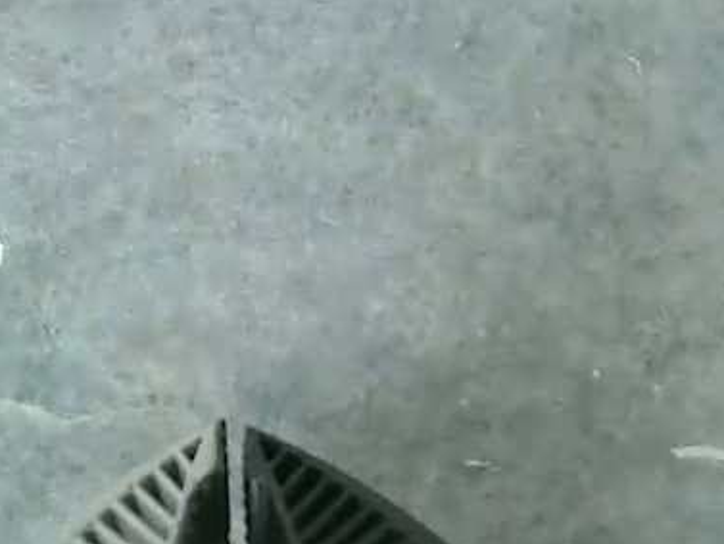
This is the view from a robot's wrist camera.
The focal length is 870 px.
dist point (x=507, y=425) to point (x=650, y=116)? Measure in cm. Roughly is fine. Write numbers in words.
nine centimetres

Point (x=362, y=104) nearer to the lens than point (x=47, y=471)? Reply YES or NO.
NO

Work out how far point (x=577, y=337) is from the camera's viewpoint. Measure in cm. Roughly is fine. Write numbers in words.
twenty centimetres

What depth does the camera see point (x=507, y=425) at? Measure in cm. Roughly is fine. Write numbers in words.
nineteen centimetres

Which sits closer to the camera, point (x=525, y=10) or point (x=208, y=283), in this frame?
point (x=208, y=283)

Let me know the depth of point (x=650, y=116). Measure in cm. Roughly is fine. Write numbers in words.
twenty-two centimetres

